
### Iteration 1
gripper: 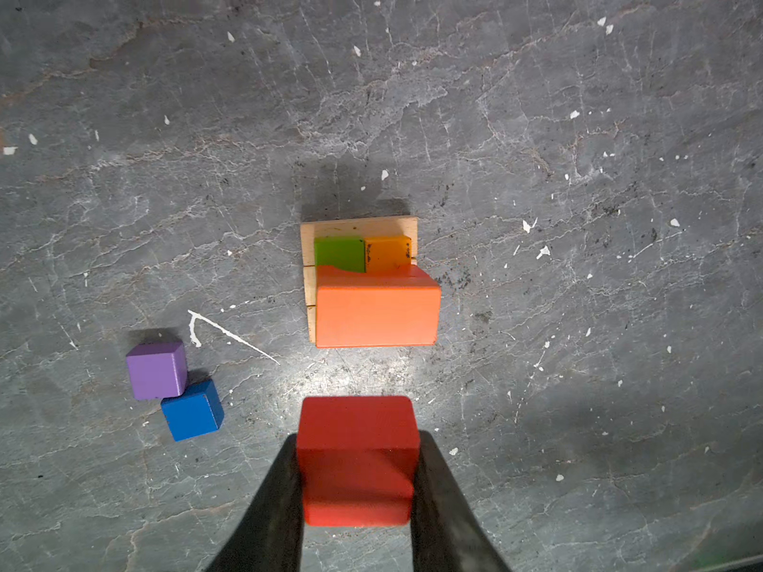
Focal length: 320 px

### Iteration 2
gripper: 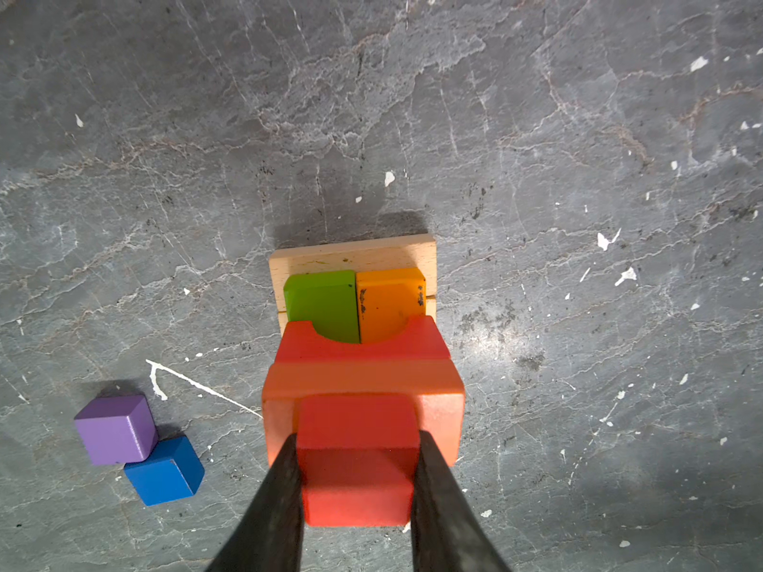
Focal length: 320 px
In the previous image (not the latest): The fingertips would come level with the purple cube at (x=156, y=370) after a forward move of 9.6 cm.
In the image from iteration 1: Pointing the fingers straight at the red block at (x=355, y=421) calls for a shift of 0.0 cm to the left and 1.8 cm up.
